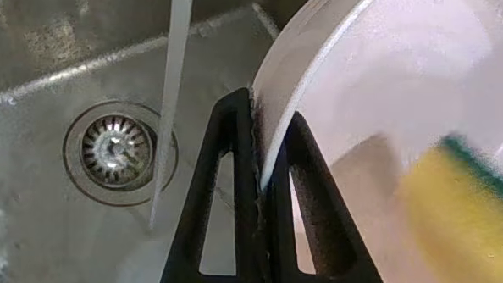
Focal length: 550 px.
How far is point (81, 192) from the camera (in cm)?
55.4
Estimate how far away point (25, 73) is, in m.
0.553
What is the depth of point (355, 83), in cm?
16.8
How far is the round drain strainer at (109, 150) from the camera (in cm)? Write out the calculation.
Real span ≈ 11.1 cm
Endpoints: (105, 203), (114, 101)
Span in the image = √((114 − 105)² + (203 − 101)²) = 102 px
Depth = focal length × real span / span in the image = 550 × 11.1 / 102 = 59.9 cm
